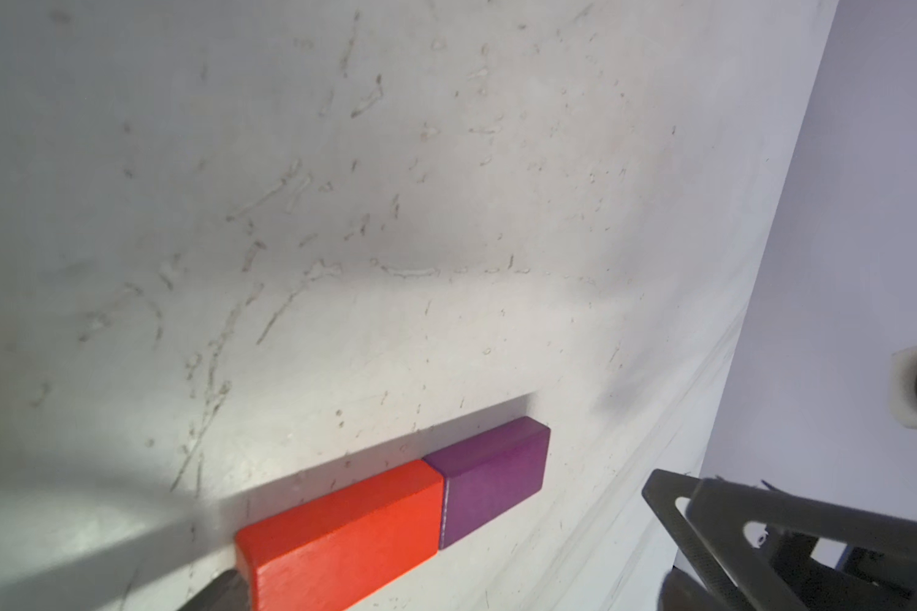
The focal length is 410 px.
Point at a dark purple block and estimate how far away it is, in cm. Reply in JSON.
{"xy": [494, 466], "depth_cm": 15.2}
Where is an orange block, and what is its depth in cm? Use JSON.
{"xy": [318, 555], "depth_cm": 10.7}
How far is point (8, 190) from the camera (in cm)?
6.4
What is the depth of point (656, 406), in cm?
30.5
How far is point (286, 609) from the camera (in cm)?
10.5
